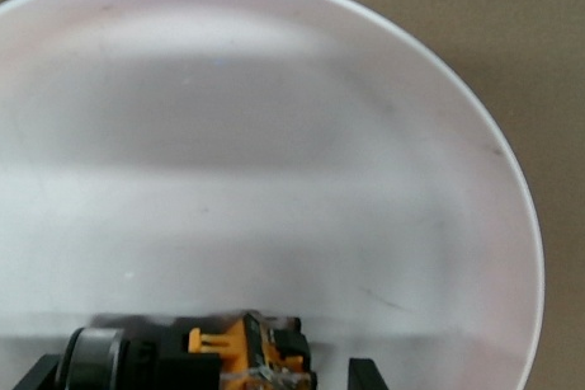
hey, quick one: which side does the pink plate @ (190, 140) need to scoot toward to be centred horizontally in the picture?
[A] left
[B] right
B
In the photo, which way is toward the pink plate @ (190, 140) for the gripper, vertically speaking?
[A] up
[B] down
A
